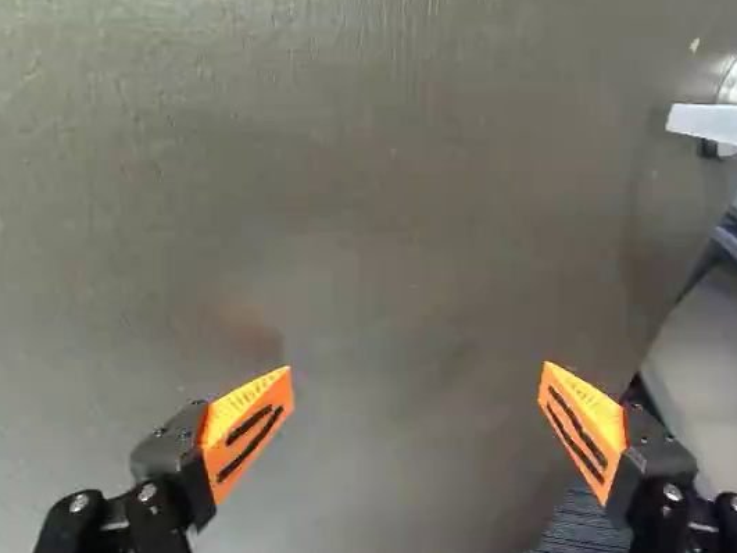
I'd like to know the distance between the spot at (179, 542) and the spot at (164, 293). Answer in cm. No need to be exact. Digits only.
10
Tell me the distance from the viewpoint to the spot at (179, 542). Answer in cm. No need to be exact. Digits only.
9
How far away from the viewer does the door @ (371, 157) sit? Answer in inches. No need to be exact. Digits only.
6
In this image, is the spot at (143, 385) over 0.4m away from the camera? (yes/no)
no
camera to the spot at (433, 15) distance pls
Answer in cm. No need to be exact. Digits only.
14
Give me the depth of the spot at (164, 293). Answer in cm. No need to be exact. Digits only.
15
